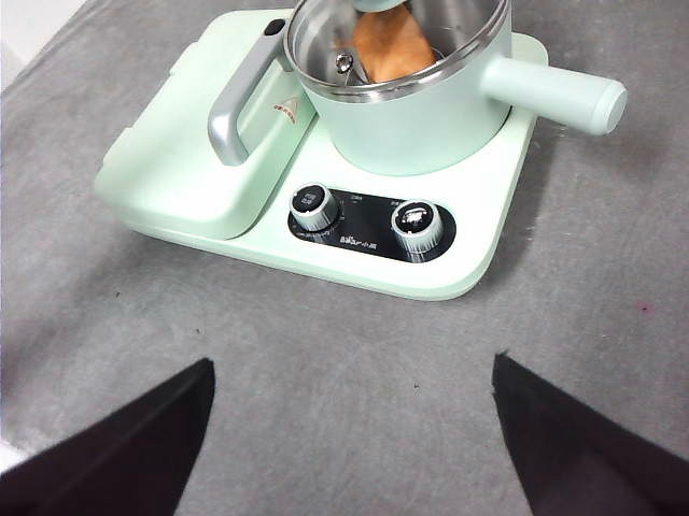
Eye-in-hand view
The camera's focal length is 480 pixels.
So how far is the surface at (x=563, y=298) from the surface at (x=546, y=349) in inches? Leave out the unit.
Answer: 1.6
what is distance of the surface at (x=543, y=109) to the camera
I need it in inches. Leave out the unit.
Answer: 11.9
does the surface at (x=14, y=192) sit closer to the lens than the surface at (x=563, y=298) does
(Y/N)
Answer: N
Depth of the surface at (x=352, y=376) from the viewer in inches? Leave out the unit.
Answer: 14.3
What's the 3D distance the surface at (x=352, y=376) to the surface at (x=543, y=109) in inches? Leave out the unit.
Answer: 8.9
